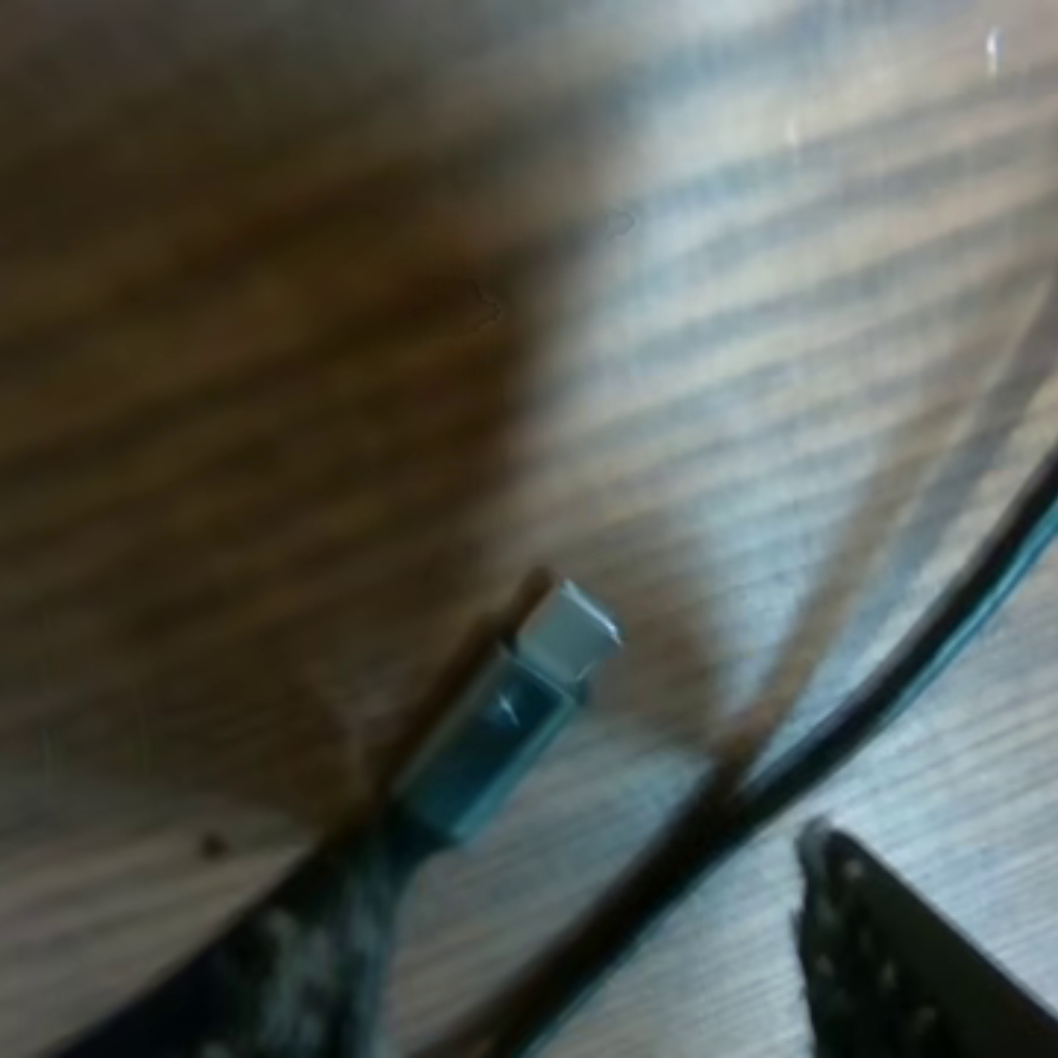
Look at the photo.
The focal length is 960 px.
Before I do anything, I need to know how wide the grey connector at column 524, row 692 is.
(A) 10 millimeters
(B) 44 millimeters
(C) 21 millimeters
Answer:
A
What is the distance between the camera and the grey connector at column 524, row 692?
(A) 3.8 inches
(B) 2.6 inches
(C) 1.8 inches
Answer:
A
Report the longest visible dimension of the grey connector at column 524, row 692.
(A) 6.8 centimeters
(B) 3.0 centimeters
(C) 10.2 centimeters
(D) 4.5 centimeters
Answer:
B
